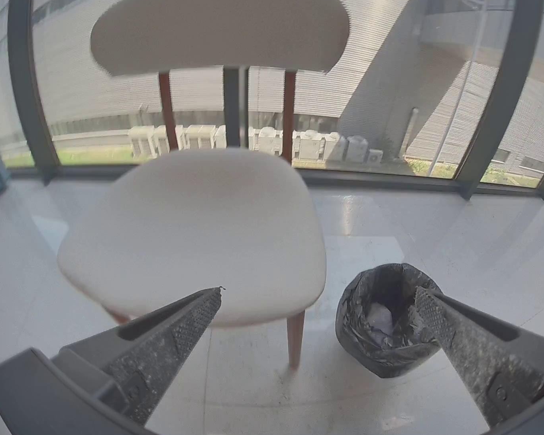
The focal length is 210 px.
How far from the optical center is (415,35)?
0.58 m

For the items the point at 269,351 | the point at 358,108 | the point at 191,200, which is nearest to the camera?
the point at 191,200

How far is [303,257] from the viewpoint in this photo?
0.25m

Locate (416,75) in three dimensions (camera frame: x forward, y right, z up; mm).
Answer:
(717, 697, 703)

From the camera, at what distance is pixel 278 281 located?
220mm

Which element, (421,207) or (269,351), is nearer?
(269,351)

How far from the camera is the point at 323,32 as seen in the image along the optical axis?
0.792 ft

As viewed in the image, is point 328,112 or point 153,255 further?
point 328,112

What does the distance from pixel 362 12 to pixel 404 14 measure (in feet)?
0.69

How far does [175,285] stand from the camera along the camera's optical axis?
217 mm

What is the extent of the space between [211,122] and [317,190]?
64.0 cm

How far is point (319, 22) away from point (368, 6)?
2.446 ft

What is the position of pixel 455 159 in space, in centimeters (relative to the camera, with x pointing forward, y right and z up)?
(101.0, 121.1, 36.7)

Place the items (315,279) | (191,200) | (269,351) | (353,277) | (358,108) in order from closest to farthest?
(315,279)
(191,200)
(269,351)
(353,277)
(358,108)

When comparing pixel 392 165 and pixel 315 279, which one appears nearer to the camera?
pixel 315 279

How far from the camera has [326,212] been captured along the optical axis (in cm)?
94.6

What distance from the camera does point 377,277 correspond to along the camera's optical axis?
1.454ft

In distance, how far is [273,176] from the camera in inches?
14.39

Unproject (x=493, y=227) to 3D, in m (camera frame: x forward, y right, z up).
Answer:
(0.826, 1.322, -0.107)

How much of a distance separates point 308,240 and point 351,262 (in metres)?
0.56

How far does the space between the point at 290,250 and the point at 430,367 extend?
24.97 inches

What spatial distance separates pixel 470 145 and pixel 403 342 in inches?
54.72

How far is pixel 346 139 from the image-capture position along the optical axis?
100.0 centimetres
